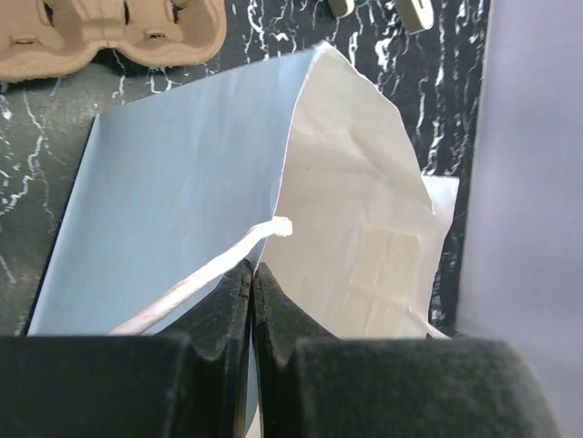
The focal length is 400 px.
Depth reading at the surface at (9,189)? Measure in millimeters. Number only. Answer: 302
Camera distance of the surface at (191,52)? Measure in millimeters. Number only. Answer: 335
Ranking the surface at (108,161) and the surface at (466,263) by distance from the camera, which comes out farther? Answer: surface at (466,263)
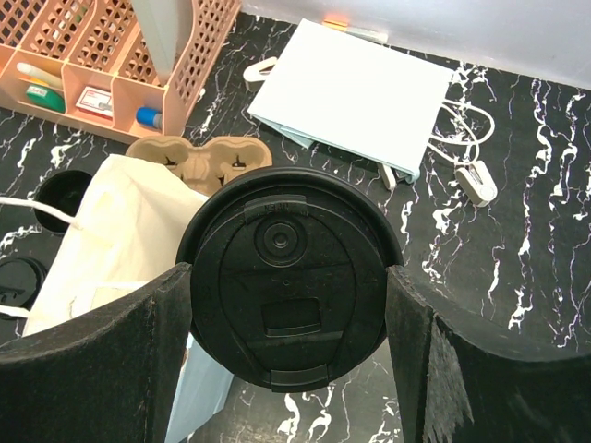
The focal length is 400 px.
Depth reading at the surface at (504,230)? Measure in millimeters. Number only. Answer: 578
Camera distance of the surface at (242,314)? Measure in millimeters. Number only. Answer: 144
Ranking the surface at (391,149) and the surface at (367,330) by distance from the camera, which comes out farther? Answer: surface at (391,149)
